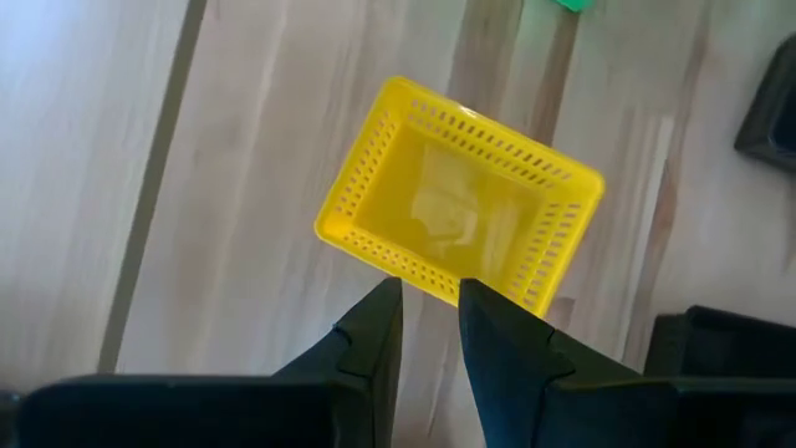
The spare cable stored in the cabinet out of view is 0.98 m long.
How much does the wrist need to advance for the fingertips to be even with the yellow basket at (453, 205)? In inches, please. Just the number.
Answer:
7.8
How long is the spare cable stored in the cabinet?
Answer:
The spare cable is 0.98 m long.
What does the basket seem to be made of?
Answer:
Yellow plastic
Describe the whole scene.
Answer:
An empty yellow basket with slotted sides sits on a pale wood surface, with black gripper fingers reaching in from the bottom of the view. Parts of dark objects show at the right side, and a bit of something green is at the top edge. A dark gap runs across the wood on the left.
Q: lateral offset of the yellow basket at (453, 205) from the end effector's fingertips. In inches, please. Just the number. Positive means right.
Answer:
1.1
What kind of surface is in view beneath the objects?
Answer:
It is a light wooden surface with visible grain and some darker brown streaks.
